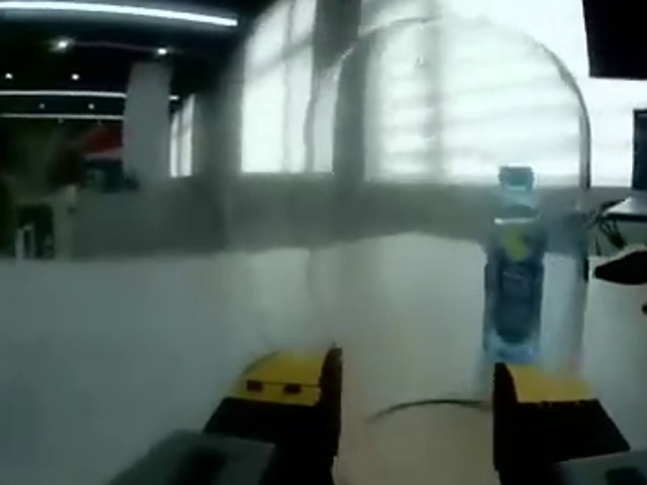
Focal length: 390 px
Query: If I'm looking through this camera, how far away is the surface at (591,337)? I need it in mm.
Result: 379 mm
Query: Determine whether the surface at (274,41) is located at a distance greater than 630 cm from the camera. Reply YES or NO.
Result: NO
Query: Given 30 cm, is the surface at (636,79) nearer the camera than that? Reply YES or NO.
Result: NO
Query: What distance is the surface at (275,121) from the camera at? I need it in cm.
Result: 334.5 cm
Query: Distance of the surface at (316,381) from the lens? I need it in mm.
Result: 101 mm
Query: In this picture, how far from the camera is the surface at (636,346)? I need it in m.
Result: 0.322 m
